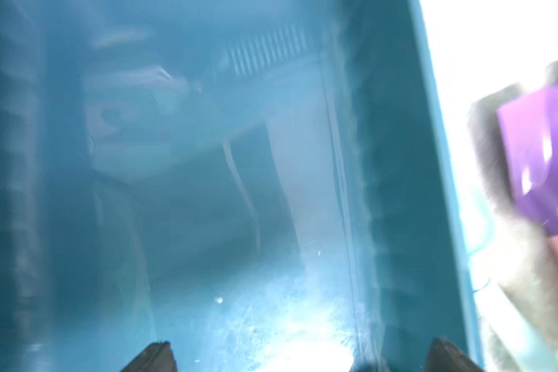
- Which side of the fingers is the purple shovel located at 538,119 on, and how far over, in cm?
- Right by 18.1 cm
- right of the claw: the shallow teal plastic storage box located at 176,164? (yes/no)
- No
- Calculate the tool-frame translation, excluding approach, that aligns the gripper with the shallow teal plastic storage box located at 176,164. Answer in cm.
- Left by 7.9 cm and up by 2.2 cm
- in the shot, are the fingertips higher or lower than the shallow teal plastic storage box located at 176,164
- Lower
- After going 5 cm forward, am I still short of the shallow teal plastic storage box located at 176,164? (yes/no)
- Yes
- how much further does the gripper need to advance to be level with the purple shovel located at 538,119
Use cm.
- 15.1 cm
